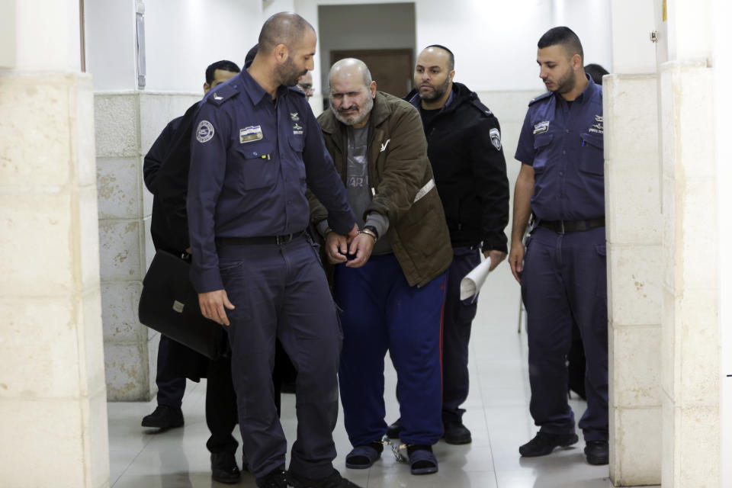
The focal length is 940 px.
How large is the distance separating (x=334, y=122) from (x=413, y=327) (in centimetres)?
86

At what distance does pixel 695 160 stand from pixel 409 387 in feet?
5.26

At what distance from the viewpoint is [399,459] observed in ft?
12.2

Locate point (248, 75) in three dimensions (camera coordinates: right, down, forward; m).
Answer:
(-0.40, -0.57, 3.18)

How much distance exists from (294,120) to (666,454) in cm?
161

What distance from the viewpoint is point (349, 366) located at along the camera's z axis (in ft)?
12.4

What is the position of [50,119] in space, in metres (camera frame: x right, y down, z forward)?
(-0.84, -0.33, 2.50)

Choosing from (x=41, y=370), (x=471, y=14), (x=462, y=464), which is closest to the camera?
(x=41, y=370)

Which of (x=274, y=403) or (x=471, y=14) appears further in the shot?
(x=471, y=14)

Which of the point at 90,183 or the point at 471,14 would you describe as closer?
the point at 90,183

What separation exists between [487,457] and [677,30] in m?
1.95

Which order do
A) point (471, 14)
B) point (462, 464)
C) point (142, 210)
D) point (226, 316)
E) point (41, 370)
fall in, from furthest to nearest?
point (471, 14) > point (142, 210) > point (462, 464) > point (226, 316) > point (41, 370)

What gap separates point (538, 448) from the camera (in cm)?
378

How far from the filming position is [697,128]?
98.6 inches

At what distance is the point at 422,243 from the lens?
12.1 feet

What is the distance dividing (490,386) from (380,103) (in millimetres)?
1850

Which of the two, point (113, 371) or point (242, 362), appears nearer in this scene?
point (242, 362)

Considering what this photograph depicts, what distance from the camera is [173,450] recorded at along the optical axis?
3953 millimetres

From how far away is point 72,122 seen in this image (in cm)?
250

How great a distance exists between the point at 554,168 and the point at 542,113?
0.25 m

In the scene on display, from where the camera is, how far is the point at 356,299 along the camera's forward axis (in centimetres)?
372

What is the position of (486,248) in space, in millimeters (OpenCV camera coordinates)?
(508, 18, 3938)

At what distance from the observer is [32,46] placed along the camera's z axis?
8.20 feet
